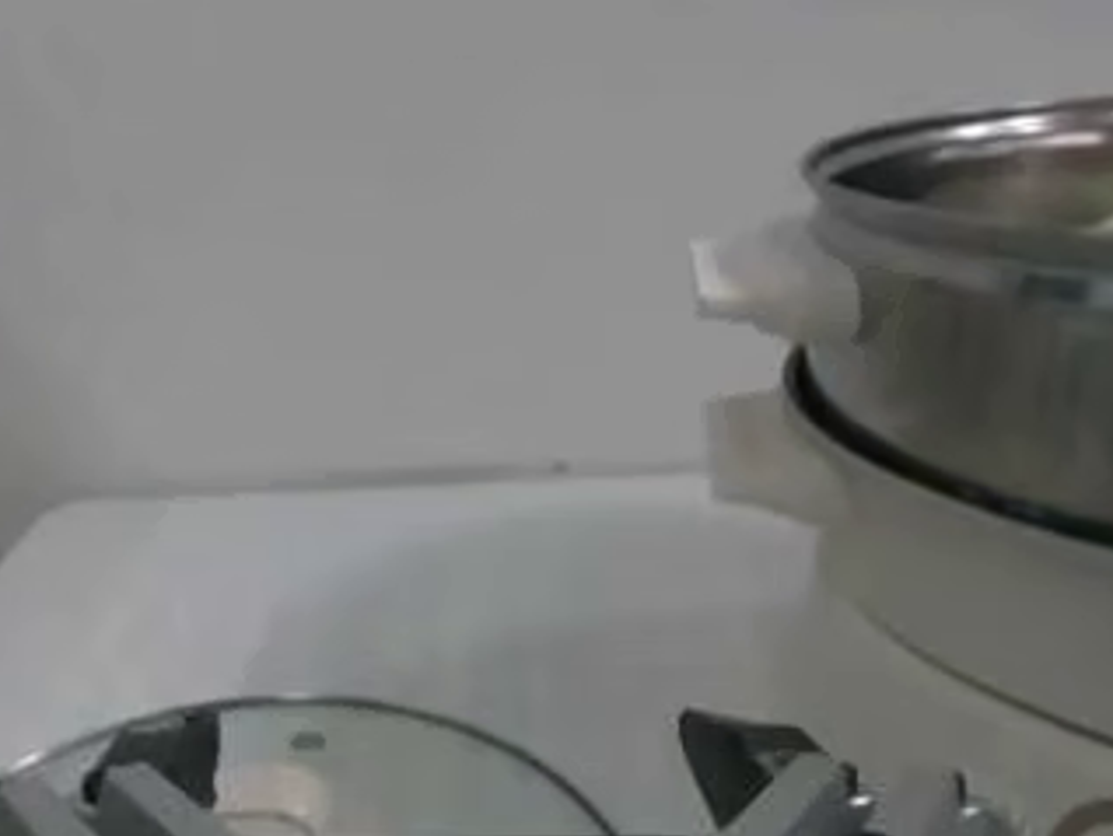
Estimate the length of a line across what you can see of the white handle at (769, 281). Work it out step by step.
Physical span ≈ 4.7 cm
Endpoints: (694, 281), (855, 281)
Span in the image = 855 − 694 = 161 px
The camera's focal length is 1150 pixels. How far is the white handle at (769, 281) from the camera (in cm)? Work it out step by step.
Distance = focal length × physical span / span in the image = 1150 × 4.7 / 161 = 33.6 cm
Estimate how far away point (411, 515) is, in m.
0.67
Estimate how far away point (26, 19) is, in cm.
64.2
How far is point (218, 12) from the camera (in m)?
0.63
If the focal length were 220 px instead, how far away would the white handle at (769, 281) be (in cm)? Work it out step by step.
Distance = focal length × physical span / span in the image = 220 × 4.7 / 161 = 6.4 cm
